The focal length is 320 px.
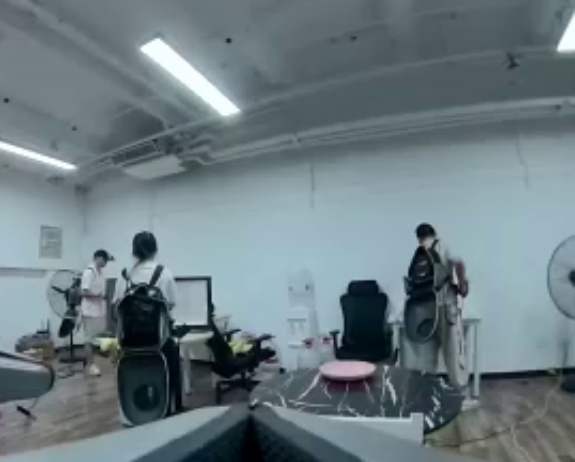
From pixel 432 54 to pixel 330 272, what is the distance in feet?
9.48

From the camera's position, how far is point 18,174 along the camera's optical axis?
13.933ft

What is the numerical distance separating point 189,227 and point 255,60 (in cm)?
238.6

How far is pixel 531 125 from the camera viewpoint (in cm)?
319.6

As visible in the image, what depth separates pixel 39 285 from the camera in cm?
452.1

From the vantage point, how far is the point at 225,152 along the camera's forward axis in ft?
12.65

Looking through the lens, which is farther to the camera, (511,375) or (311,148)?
(311,148)

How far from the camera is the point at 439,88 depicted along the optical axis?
361.5cm

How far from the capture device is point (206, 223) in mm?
4397

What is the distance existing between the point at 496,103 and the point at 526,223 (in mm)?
1264

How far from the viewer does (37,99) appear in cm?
317.3

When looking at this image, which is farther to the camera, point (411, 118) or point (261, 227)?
point (261, 227)

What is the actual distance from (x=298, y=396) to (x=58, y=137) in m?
4.82

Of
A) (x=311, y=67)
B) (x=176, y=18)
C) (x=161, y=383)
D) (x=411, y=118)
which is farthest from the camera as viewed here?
(x=311, y=67)

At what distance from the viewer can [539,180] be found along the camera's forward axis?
3090mm

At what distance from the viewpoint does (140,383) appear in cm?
179.2

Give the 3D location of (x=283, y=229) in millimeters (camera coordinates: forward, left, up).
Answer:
(4004, 50, 15)

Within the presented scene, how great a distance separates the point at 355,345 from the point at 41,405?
3.22m

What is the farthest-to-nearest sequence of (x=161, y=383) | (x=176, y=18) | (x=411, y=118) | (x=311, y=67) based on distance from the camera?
(x=311, y=67)
(x=411, y=118)
(x=176, y=18)
(x=161, y=383)

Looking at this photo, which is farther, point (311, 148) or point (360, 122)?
point (311, 148)

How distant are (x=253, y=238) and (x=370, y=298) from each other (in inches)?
64.39

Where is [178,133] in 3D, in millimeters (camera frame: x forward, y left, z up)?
(3855, 1347, 1241)

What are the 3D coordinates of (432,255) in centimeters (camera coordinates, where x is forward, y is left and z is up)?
(262.8, -122.0, -19.5)
